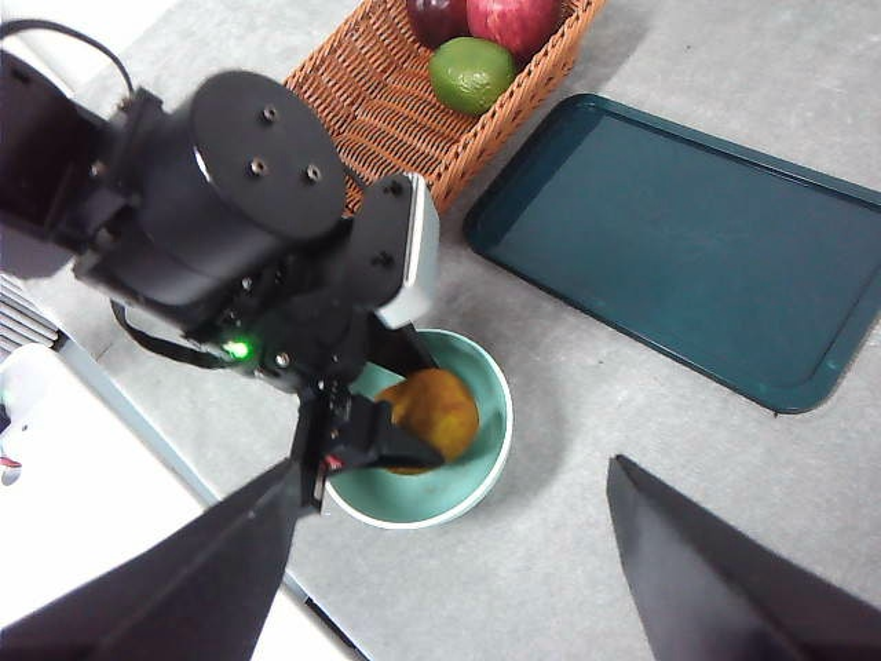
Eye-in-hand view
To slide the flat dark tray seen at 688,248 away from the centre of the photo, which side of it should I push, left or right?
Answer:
left
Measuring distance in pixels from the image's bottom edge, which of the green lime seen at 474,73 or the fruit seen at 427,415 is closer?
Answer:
the fruit
